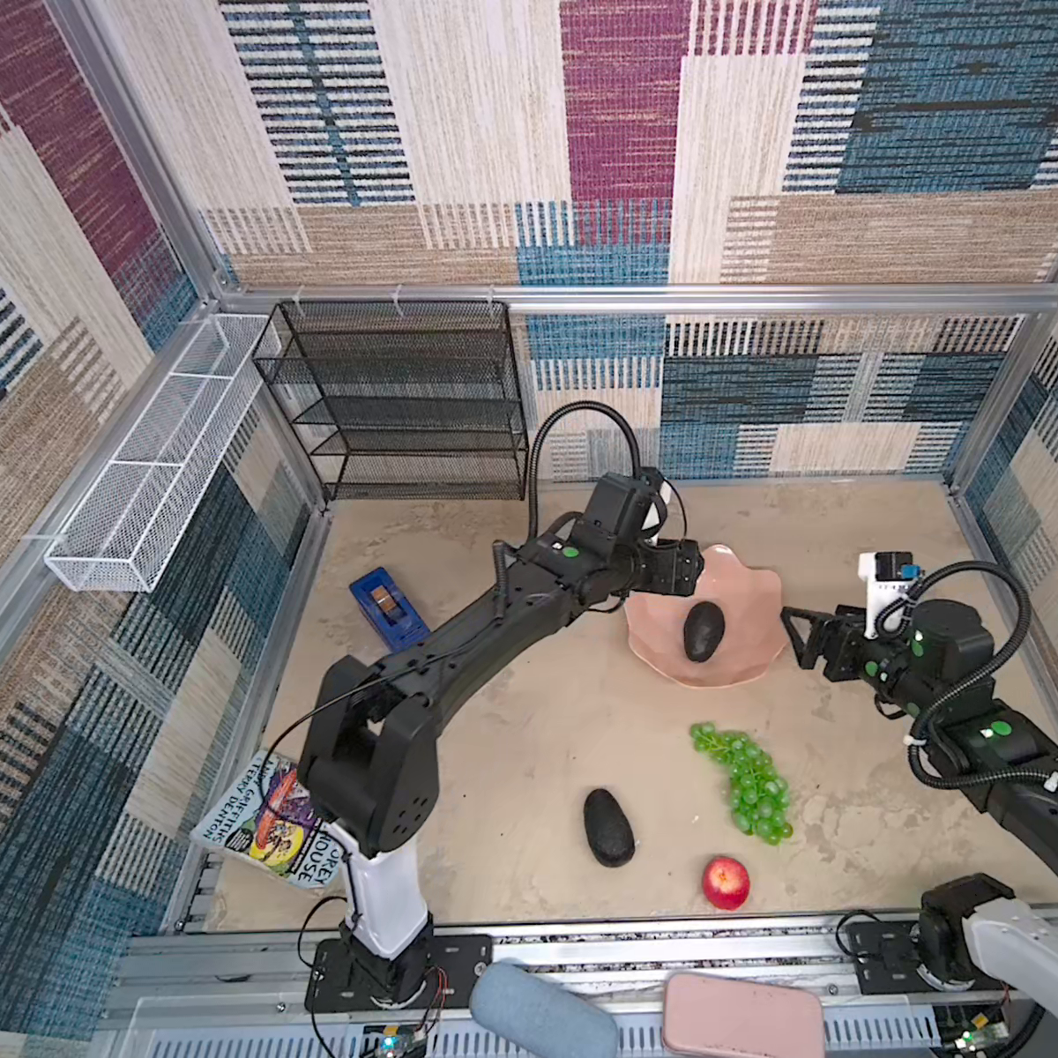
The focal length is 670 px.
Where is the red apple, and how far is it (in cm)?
(726, 880), 76.4 cm
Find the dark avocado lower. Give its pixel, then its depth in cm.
(609, 834), 79.7 cm
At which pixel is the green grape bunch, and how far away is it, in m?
(761, 800), 0.829 m
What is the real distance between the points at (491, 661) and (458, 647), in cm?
3.8
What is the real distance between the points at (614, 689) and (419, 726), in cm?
53.6
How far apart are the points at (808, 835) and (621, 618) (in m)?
0.379
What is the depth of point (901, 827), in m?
0.851
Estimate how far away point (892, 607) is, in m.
0.684
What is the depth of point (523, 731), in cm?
94.4
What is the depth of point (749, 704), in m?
0.955
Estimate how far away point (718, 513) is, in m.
1.202
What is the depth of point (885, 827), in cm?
85.0
